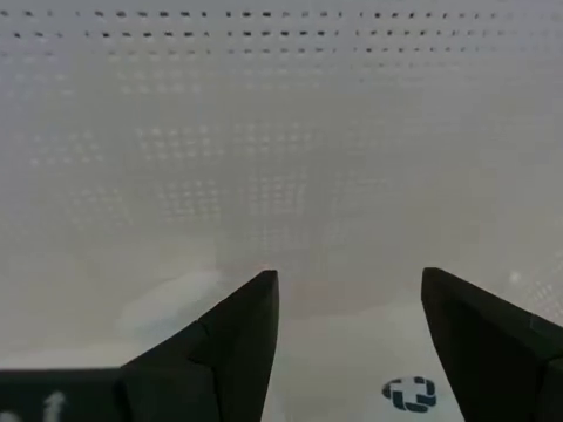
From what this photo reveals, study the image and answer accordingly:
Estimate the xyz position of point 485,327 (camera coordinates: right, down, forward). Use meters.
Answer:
(0.040, 0.023, 0.071)

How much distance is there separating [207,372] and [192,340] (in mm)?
12

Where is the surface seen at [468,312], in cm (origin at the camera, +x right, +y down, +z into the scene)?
(4.0, 2.1, 7.7)

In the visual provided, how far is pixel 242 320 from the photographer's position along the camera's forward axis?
75 mm

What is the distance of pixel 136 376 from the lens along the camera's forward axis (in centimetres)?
3.9

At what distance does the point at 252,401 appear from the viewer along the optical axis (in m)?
0.079

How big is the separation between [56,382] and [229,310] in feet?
0.149

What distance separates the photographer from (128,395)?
3.8cm

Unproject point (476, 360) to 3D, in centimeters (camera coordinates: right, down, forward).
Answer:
(4.0, 3.1, 7.4)

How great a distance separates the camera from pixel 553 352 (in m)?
0.057

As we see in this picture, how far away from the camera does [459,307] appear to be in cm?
8.1

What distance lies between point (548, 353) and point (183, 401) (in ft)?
0.181

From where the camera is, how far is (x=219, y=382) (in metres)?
0.061

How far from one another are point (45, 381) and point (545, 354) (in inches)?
2.64

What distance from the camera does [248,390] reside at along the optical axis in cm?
7.6

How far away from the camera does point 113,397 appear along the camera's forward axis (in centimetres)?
3.7
